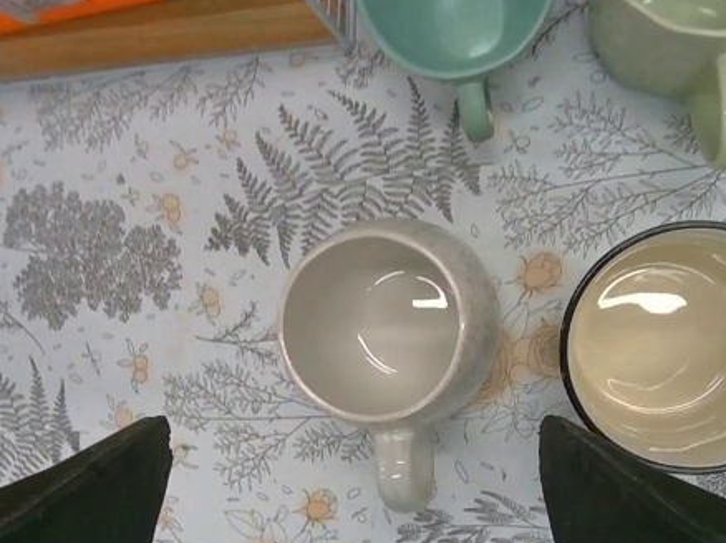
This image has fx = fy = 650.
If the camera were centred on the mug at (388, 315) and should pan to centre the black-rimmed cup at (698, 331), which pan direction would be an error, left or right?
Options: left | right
left
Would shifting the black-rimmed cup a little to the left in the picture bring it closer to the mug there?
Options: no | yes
yes
